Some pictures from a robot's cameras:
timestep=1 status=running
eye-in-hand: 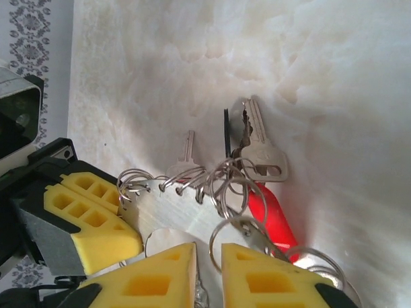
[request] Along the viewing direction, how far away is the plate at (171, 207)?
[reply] The camera is 12.9 centimetres from the plate at (171, 207).
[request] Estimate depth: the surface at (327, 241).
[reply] Estimated at 12.1 centimetres.
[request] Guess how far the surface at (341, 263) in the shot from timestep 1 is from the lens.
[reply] The surface at (341, 263) in the shot from timestep 1 sits about 11.7 centimetres away.
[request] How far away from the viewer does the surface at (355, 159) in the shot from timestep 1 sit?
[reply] About 11.2 centimetres.
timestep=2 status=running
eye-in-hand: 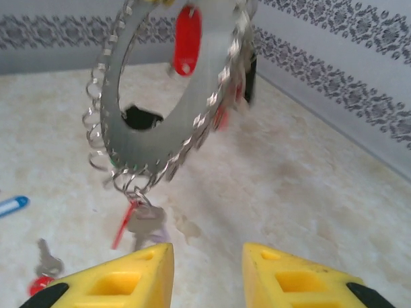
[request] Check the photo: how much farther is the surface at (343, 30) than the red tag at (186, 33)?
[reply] 39.8 centimetres more distance.
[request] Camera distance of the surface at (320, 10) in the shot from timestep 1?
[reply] I'd say 12.3 centimetres.
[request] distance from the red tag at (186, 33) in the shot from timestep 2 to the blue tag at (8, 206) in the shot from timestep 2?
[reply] My estimate is 32.0 centimetres.
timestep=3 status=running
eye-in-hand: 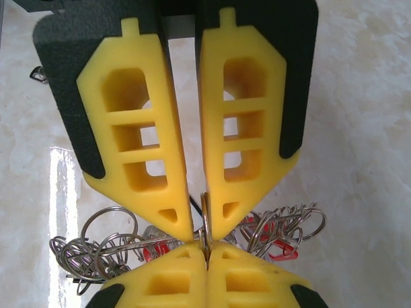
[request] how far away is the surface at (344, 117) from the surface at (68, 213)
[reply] Looks like 32.2 centimetres.
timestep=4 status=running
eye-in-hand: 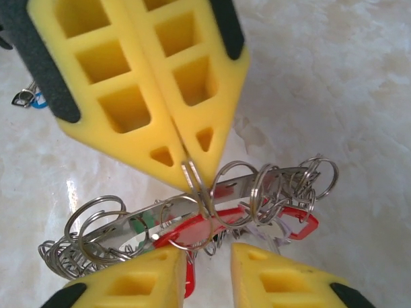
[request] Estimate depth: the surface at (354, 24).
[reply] Maybe 36.2 centimetres.
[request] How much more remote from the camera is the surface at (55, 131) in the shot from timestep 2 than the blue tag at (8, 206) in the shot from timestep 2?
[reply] Roughly 12.8 centimetres farther from the camera.
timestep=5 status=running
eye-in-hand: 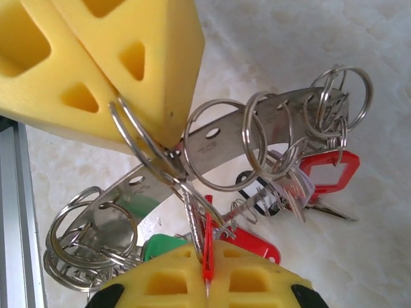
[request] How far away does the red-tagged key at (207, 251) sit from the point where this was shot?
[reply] The depth is 7.4 centimetres.
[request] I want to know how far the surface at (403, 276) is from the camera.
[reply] The camera is 17.9 centimetres from the surface at (403, 276).
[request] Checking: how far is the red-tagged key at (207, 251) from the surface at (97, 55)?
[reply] The distance is about 5.6 centimetres.
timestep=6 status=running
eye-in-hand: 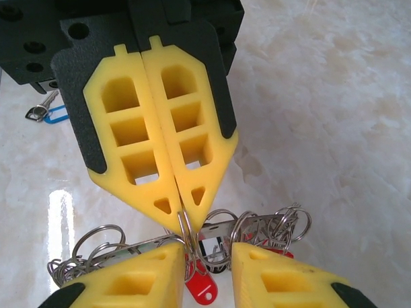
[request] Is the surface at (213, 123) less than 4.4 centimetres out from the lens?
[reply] No.
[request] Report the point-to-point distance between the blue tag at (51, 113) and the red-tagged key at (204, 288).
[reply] Just about 26.9 centimetres.
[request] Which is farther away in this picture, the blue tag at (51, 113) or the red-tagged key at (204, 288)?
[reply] The blue tag lies farther out.
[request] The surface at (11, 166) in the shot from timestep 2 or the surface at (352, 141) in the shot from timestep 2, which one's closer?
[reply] The surface at (11, 166) in the shot from timestep 2 is closer.
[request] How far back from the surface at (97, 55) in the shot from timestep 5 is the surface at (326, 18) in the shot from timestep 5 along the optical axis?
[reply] Looks like 23.3 centimetres.
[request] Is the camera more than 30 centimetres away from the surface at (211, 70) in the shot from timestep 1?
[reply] No.
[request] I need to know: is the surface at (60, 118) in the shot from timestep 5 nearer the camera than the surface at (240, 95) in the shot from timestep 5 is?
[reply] Yes.
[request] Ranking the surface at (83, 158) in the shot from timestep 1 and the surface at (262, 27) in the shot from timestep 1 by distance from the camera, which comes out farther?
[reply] The surface at (83, 158) in the shot from timestep 1, I'd say.
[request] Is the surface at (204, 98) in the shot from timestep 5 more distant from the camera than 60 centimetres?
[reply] No.
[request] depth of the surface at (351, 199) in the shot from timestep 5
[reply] 20.6 centimetres or so.
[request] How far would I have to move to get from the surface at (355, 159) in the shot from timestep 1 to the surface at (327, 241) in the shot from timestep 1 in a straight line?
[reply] Close to 4.0 centimetres.
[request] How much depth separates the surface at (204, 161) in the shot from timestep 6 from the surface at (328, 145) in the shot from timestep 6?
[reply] 21.6 centimetres behind.
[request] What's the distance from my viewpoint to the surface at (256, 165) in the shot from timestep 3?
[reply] Approximately 7.7 centimetres.
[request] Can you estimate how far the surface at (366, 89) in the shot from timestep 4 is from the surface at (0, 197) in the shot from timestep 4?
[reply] 41.7 centimetres or so.
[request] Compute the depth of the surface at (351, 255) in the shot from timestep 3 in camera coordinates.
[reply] The surface at (351, 255) in the shot from timestep 3 sits about 25.8 centimetres away.
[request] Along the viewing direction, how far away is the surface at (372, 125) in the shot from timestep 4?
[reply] Approximately 29.4 centimetres.
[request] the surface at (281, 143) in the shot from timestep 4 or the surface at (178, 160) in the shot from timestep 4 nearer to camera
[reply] Going with the surface at (178, 160) in the shot from timestep 4.
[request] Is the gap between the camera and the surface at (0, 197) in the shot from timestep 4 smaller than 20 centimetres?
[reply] No.
